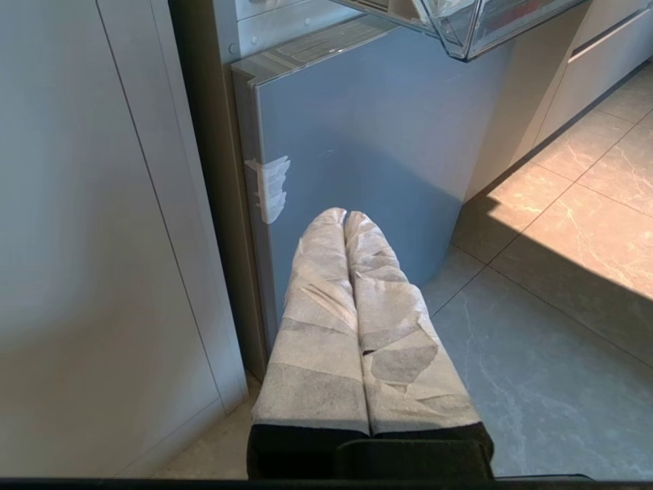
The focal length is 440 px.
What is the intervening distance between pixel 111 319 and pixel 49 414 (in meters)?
0.16

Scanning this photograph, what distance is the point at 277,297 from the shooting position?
0.70 metres

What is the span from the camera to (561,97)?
5.150ft

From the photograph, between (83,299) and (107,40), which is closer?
(107,40)

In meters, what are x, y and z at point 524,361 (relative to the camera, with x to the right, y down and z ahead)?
(0.497, 0.294, 1.150)

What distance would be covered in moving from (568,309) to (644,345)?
7.54 inches

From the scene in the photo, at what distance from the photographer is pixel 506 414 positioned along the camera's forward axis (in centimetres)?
104.9

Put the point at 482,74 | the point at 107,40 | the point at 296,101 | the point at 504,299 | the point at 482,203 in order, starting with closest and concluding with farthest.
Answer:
the point at 107,40, the point at 296,101, the point at 482,74, the point at 504,299, the point at 482,203

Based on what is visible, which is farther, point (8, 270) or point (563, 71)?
point (563, 71)

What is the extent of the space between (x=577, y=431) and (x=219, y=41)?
109.0 centimetres

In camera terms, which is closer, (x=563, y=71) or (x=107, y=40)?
(x=107, y=40)

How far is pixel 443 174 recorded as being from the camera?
3.078 ft

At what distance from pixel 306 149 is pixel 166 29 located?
20.3 centimetres

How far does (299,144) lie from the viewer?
1.771 ft

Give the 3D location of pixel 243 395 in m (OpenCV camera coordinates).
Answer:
(-0.192, 0.345, 1.007)

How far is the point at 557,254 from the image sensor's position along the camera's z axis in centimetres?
142.3

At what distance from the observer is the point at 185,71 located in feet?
1.66

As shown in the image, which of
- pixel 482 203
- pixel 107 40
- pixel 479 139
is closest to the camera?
pixel 107 40

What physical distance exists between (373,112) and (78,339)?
492 millimetres

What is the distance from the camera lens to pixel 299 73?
0.48m

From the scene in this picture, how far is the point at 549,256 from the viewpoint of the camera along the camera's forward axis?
1.41 metres

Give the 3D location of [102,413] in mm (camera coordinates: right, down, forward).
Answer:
(-348, 261, 665)

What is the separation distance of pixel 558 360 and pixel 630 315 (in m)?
0.29
